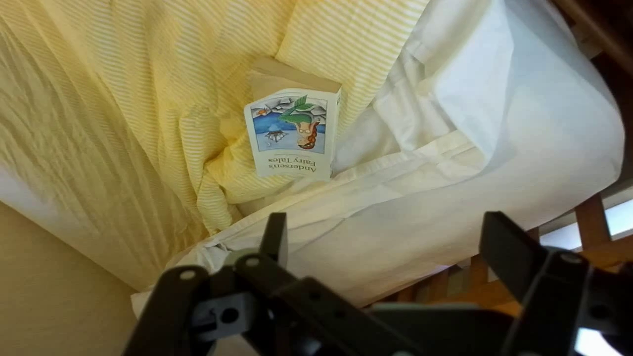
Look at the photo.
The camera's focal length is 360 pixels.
To reach the striped cover located at (126,92) from the image centre, should the gripper move away from or towards the image's left edge?

towards

If you guide a person sharing the camera's view toward the striped cover located at (126,92) by clock directions, with 12 straight ahead, is it closer to 3 o'clock or 9 o'clock?

9 o'clock

